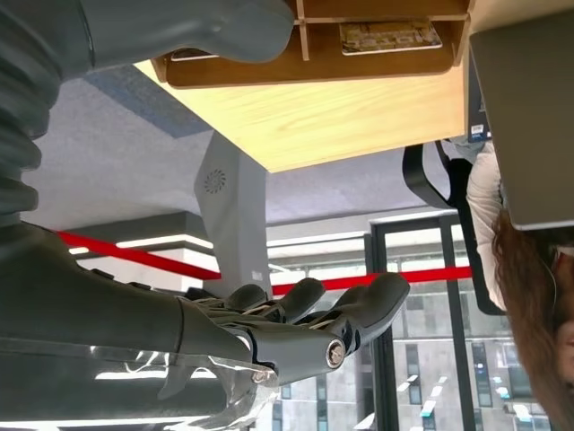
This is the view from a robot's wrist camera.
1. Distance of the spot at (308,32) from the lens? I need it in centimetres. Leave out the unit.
26.6
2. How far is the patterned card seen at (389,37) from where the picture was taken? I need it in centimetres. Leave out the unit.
22.3
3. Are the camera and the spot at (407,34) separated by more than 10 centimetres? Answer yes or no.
Yes.
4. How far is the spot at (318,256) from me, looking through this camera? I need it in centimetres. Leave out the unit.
450.6
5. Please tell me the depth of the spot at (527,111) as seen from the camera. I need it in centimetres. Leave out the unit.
29.9
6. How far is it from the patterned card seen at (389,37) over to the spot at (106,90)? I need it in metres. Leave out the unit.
1.892
